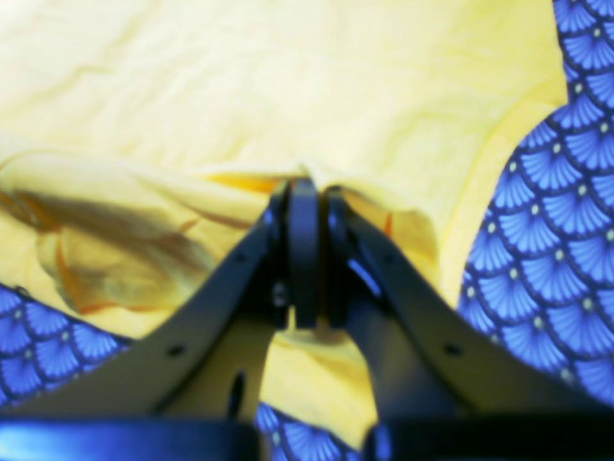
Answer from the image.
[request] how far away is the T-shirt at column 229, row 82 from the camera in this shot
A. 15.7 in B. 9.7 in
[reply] B.
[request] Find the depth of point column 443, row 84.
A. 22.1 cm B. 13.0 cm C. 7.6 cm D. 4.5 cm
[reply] A.
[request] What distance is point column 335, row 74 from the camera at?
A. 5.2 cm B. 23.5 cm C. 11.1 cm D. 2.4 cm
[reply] B.
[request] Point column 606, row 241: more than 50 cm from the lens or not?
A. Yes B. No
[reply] B.
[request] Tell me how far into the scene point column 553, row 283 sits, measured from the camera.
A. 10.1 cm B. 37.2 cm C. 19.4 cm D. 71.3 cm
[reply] C.
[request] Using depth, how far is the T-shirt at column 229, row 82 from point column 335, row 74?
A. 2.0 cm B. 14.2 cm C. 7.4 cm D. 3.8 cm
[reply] C.
